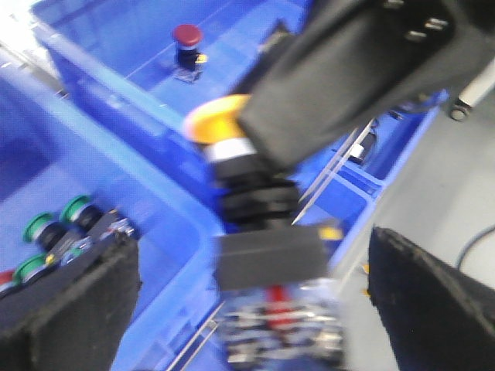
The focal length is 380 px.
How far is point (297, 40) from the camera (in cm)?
10.3
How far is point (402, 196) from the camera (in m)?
1.41
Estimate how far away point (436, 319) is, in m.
0.08
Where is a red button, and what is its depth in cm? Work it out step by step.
Pixel: (188, 35)
Opposite edges: (172, 35), (202, 35)
Size in the image = 202 - 172 = 30 px
Physical size ~ 4.1 cm
Distance from the camera = focal length * physical size / size in the image = 380 * 4.1 / 30 = 51.9 cm
